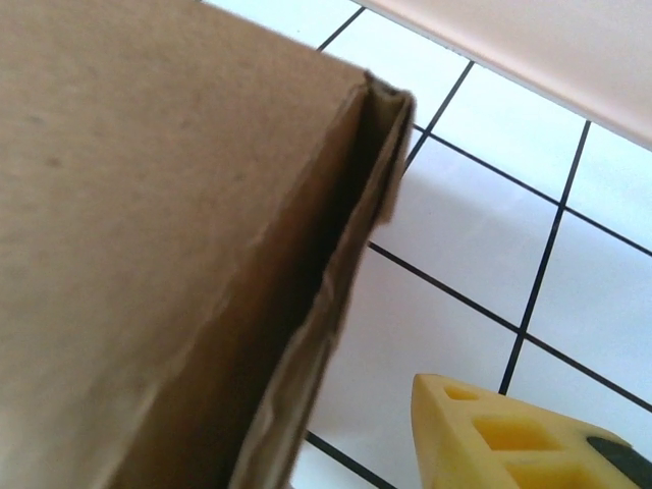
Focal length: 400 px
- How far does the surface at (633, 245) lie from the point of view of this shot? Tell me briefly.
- Looks like 25.3 cm.
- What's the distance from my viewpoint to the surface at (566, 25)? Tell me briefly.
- Roughly 30.2 cm.
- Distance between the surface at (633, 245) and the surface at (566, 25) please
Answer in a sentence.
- That's roughly 17.4 cm.
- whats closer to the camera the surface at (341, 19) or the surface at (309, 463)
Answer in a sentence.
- The surface at (309, 463) is in front.
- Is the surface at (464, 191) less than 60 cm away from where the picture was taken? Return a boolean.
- true
